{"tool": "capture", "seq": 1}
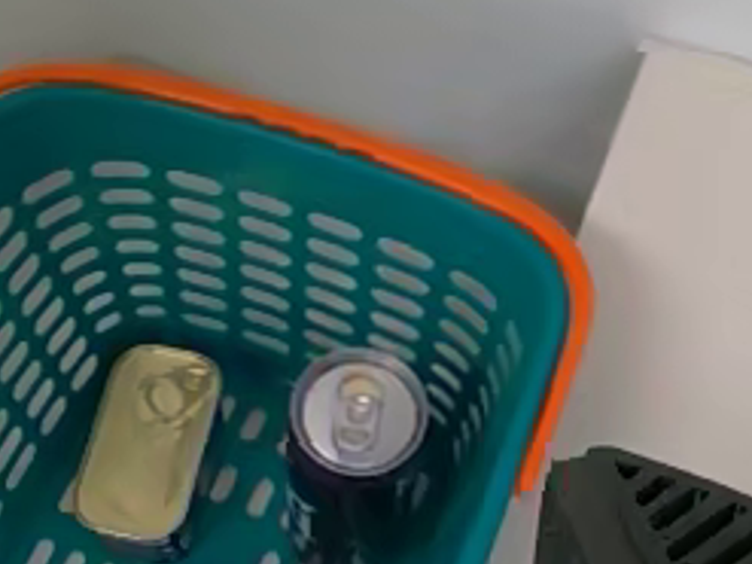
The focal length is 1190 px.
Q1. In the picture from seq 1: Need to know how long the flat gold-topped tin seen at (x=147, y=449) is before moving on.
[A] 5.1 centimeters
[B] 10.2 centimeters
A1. B

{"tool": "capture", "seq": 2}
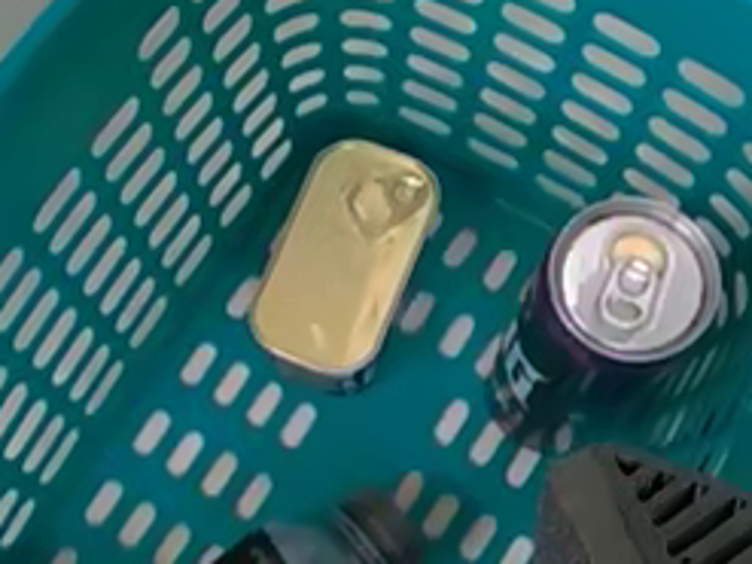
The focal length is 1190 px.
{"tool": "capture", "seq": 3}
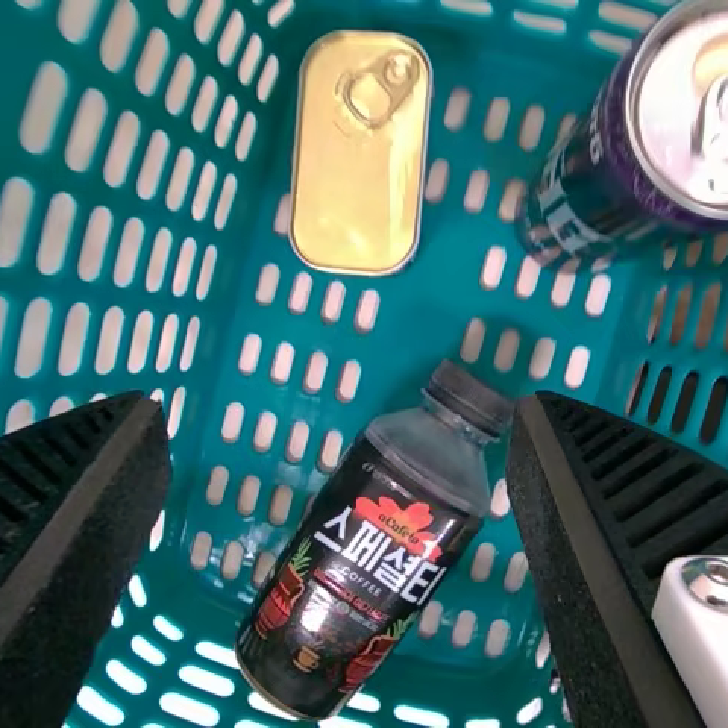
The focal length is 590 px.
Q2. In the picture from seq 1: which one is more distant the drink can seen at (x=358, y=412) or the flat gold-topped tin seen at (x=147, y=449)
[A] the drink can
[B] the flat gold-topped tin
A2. B

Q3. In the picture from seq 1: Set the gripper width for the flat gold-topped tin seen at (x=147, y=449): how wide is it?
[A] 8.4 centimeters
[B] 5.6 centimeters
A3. B

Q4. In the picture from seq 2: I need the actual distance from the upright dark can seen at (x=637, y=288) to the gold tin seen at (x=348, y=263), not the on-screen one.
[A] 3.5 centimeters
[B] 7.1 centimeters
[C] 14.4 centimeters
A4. C

